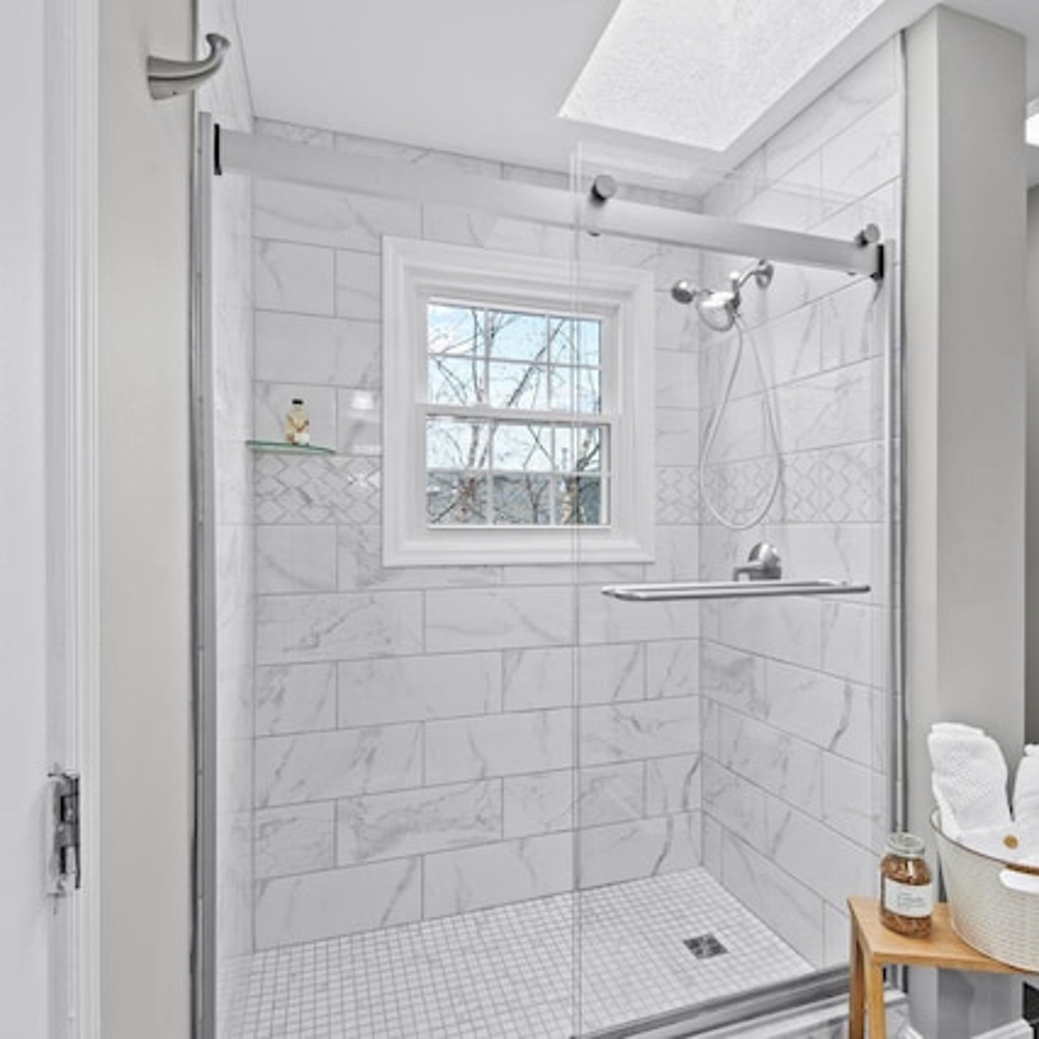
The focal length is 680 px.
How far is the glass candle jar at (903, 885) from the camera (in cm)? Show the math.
Edges: (907, 831), (906, 936)
Actual span ≈ 22.9 cm
Apparent span = √((907 - 906)² + (936 - 831)²) = 105 px
Distance from the camera = focal length × actual span / apparent span = 680 × 22.9 / 105 = 148.3 cm
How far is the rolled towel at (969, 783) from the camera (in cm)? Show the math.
Edges: (957, 723), (968, 844)
Actual span ≈ 26.8 cm
Apparent span = √((968 - 957)² + (844 - 723)²) = 121 px
Distance from the camera = focal length × actual span / apparent span = 680 × 26.8 / 121 = 150.6 cm
